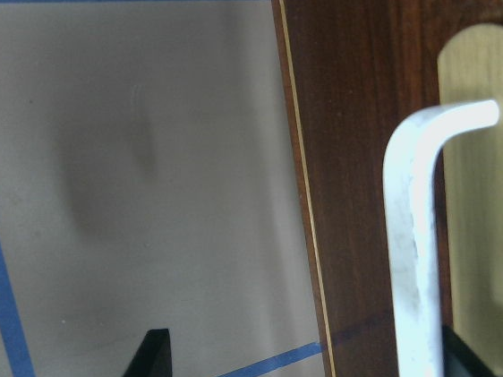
L/R offset from the gripper to the shut drawer at (x=359, y=194):
1.4 inches to the right
forward gap from the fingertips along the tool axis to the shut drawer at (x=359, y=194):
1.9 inches
